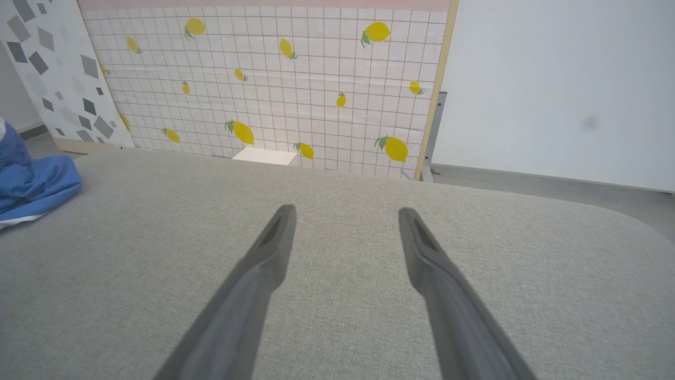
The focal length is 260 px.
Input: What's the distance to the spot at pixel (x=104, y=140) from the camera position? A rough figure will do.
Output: Around 1.17 meters.
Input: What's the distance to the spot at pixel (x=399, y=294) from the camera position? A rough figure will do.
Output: Around 0.24 meters.
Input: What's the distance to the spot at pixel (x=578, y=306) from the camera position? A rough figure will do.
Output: Around 0.24 meters.
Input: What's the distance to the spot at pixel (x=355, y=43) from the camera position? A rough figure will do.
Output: Around 0.76 meters.
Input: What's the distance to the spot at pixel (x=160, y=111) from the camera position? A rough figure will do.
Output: Around 1.02 meters.
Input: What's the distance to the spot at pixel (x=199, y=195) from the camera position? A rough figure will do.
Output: Around 0.37 meters.
